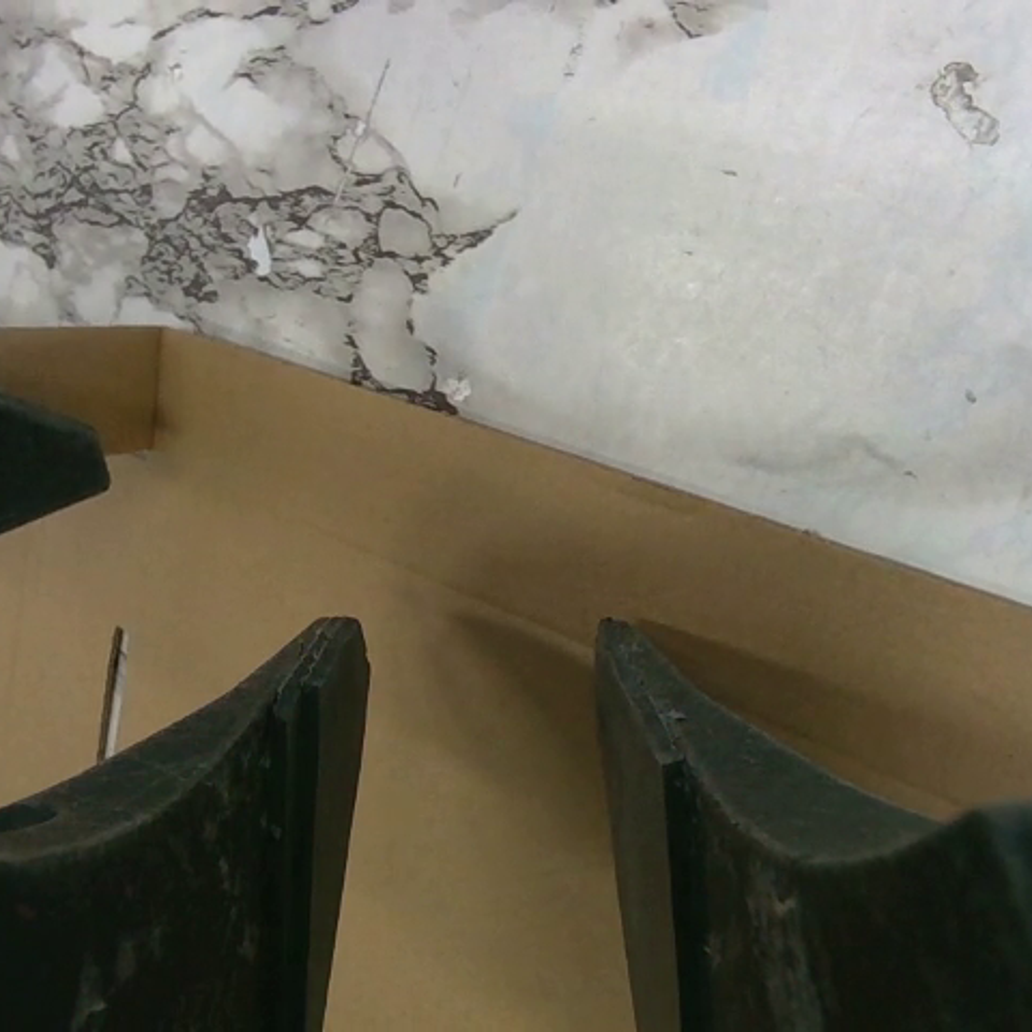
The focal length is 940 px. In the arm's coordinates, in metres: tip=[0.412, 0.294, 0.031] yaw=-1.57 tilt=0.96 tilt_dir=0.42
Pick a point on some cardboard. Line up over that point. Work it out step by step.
Cardboard: pixel (312, 504)
Going straight down, the gripper lands at: (520, 629)
Gap right in the picture ~ -0.046 m
Gap up in the picture ~ 0.022 m
Picture right, in the arm's axes = (cos(yaw), sin(yaw)) = (cos(-1.57), sin(-1.57)) = (0.001, -1.000)
Picture up, in the arm's axes = (-sin(yaw), cos(yaw)) = (1.000, 0.001)
Move = gap right * picture right + gap up * picture up = -0.046 * (0.001, -1.000) + 0.022 * (1.000, 0.001) = (0.022, 0.046) m
Target = tip + move = (0.412, 0.294) + (0.022, 0.046) = (0.434, 0.340) m
Length of the move = sqrt(0.022**2 + 0.046**2) = 0.051 m
Lined up to begin with (within 0.02 m)? 0.051 >= 0.02, so no
